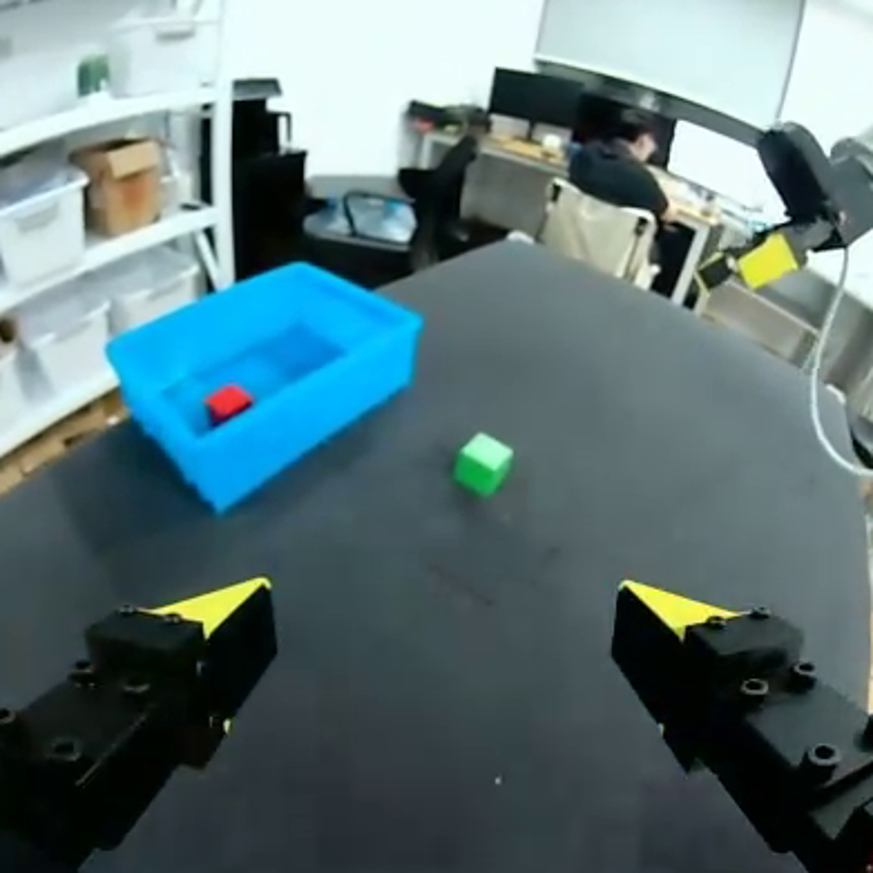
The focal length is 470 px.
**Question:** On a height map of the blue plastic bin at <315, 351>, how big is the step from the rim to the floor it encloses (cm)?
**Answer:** 6.9 centimetres.

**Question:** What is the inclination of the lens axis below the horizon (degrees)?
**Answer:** 42 degrees.

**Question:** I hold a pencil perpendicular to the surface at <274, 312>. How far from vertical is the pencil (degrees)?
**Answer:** 86 degrees.

